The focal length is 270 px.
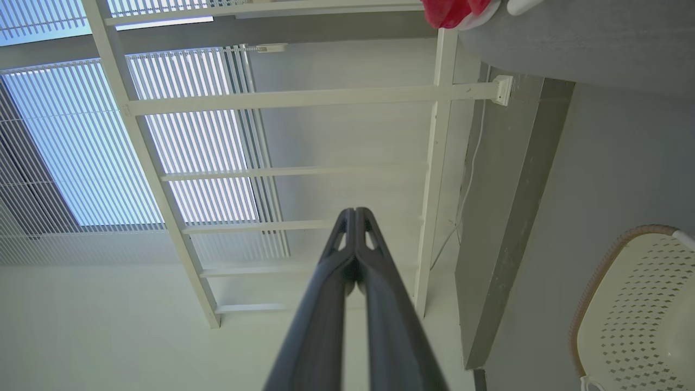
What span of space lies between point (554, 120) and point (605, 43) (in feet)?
1.621

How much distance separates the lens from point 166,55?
74.0 centimetres

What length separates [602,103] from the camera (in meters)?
0.448

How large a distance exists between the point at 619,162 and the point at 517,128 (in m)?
0.233

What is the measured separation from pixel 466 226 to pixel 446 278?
0.421 meters

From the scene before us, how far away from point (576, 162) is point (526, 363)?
21.95 inches

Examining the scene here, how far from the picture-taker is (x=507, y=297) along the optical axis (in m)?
0.769

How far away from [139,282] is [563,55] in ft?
5.134

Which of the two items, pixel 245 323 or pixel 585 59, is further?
pixel 245 323

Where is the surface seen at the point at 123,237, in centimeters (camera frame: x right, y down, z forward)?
(-99.1, 19.2, 115.5)

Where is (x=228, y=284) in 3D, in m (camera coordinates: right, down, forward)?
(-0.515, 0.395, 1.155)

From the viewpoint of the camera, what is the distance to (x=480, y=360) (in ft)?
3.093

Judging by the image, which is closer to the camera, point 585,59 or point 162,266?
point 585,59

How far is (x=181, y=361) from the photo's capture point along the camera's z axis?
994 mm

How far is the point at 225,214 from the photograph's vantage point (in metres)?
1.044

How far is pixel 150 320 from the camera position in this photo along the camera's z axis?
1083 mm

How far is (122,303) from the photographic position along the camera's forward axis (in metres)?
1.125

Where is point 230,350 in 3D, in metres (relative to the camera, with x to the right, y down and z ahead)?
(-0.447, 0.604, 1.013)

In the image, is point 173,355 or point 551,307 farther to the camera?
point 173,355

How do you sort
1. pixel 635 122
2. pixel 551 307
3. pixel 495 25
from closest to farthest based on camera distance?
pixel 495 25, pixel 635 122, pixel 551 307

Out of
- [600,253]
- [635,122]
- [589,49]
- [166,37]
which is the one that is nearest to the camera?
[589,49]

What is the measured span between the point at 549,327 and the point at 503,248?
222 mm

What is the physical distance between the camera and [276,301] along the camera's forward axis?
1094 mm
